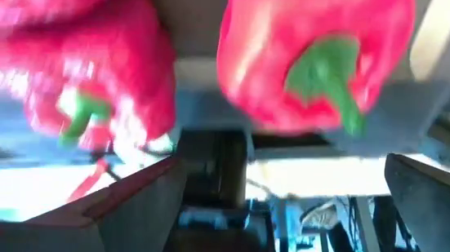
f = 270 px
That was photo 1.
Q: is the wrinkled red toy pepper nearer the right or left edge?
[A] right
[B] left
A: B
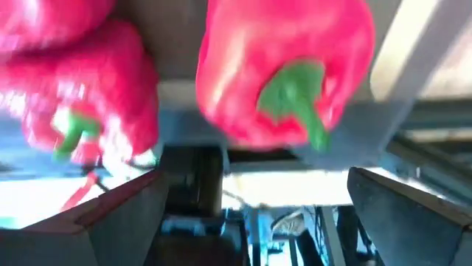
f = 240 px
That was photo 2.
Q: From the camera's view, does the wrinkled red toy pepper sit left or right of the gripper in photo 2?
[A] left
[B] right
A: A
